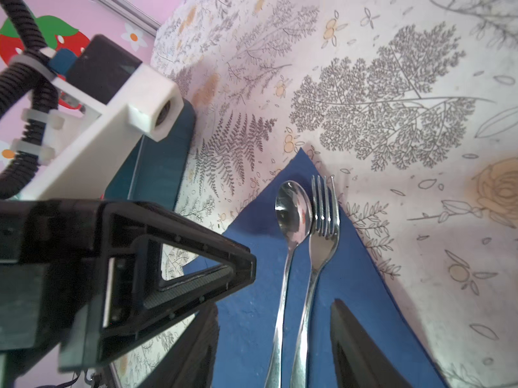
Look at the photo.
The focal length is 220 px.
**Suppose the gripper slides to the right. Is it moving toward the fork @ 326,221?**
yes

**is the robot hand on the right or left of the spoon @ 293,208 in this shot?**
left

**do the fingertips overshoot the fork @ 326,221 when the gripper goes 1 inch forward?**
no

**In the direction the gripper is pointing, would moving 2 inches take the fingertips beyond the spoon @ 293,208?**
no

